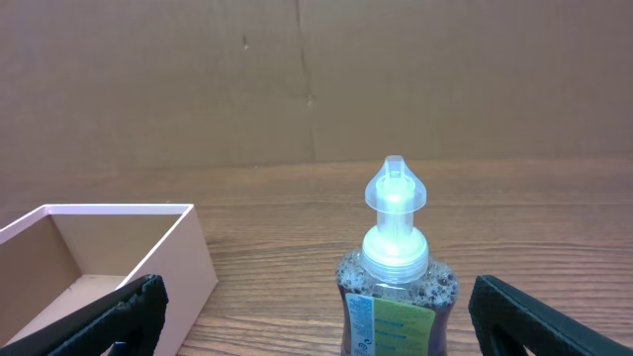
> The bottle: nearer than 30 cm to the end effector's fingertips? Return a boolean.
True
